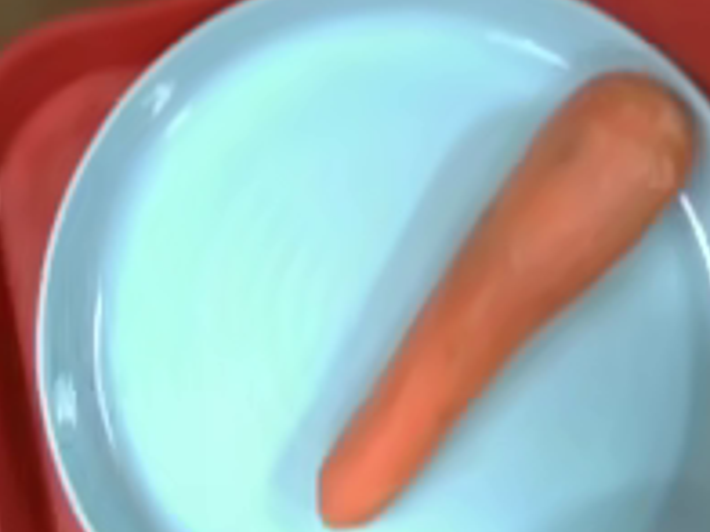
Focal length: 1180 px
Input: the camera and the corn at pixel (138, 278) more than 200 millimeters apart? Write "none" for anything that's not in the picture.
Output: none
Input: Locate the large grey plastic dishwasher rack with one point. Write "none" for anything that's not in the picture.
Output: none
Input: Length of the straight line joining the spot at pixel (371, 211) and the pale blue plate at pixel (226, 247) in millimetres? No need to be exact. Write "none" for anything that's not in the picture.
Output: 39 millimeters
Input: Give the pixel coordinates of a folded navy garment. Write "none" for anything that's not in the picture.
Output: none
